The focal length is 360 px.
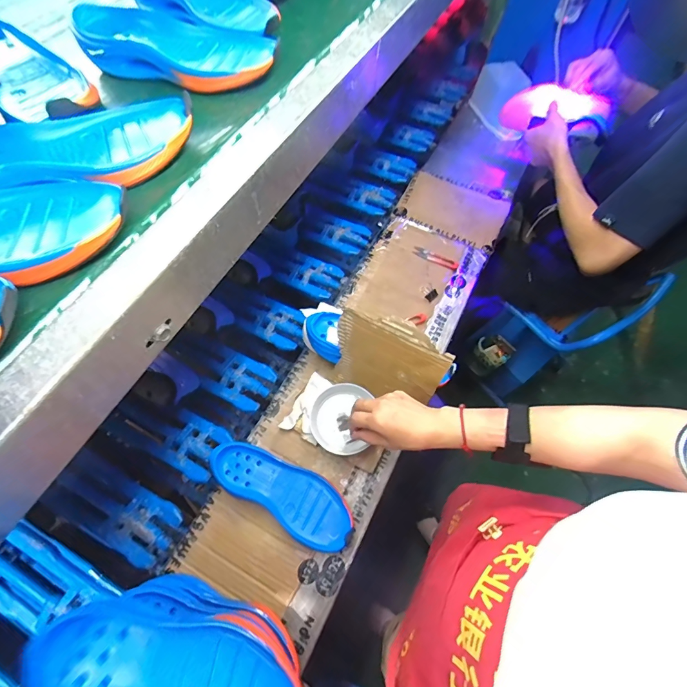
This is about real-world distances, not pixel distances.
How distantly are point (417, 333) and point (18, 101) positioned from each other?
51.0 cm

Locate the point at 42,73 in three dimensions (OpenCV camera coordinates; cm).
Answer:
(-32.3, -29.0, 38.8)

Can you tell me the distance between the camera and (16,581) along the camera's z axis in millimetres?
548

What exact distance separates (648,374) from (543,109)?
4.005 ft

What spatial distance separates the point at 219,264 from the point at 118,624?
13.99 inches

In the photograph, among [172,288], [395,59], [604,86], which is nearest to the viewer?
[172,288]

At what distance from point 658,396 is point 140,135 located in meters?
1.876

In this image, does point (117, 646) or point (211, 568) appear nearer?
point (117, 646)

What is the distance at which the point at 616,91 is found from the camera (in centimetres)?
88.0

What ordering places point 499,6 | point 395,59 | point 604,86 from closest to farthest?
point 395,59 < point 604,86 < point 499,6

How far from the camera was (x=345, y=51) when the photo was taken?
462 mm

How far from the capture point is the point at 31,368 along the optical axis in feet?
0.840

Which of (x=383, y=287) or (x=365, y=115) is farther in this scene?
(x=365, y=115)

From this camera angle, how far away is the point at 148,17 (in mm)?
432

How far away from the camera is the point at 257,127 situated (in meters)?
0.385

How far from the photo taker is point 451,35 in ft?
3.928

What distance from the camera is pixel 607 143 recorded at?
75.0 centimetres

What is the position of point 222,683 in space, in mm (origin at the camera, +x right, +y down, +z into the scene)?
(-110, 307, 327)

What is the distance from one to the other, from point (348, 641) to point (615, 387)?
1.351 m

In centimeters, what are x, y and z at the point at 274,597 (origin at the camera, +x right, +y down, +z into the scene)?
(-9.7, 36.0, 51.3)

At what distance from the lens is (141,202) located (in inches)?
12.81

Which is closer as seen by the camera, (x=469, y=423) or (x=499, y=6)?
(x=469, y=423)

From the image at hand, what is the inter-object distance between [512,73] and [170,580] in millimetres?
1310
